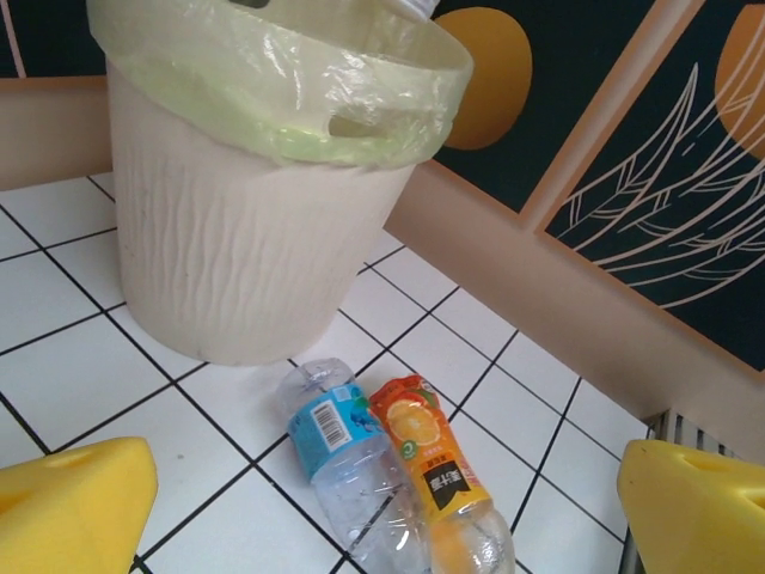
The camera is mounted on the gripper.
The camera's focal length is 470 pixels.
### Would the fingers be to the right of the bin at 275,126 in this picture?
Yes

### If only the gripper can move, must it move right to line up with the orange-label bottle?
Yes

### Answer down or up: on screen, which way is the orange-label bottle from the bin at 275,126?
Down

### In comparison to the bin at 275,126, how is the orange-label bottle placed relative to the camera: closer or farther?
Farther

